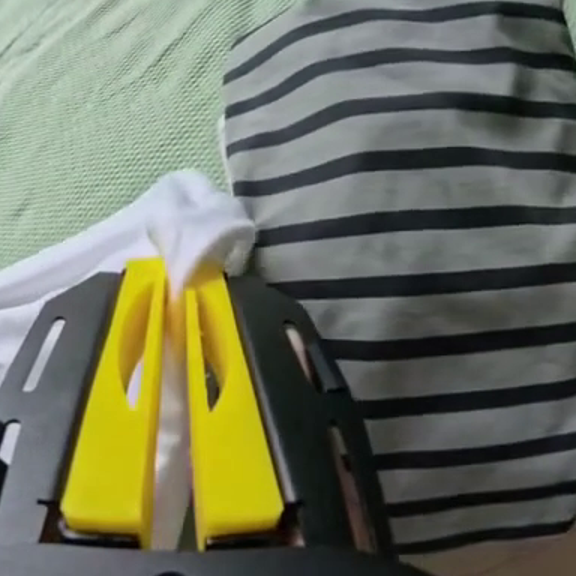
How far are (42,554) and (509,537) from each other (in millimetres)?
286

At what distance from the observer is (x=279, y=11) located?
1.208ft

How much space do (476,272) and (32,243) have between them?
0.374m

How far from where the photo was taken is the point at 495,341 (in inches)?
8.56

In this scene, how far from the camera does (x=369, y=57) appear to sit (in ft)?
0.737

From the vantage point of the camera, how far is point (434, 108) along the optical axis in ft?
0.711

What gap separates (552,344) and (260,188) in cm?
19.6

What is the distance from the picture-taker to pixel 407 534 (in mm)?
229

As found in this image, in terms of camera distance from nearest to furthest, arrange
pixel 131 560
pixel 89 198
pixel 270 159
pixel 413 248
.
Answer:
pixel 131 560
pixel 413 248
pixel 270 159
pixel 89 198

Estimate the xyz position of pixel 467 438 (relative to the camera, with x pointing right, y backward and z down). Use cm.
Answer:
(10.3, -22.1, 8.2)

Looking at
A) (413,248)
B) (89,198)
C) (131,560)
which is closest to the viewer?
(131,560)

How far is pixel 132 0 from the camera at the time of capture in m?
0.425

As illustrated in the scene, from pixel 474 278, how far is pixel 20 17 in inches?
29.29

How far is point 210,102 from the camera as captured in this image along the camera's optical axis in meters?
0.344

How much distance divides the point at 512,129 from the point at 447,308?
0.365 ft

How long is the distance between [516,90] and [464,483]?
22.6 centimetres

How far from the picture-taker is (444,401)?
221 millimetres

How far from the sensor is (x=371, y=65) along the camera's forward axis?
224mm

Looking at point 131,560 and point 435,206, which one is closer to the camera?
point 131,560

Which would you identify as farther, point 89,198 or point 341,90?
point 89,198

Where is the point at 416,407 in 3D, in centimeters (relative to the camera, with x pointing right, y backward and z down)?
(7.1, -22.2, 6.3)

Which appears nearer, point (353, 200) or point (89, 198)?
point (353, 200)

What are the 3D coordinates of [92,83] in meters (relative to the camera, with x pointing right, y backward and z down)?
(-0.208, -0.395, -0.230)
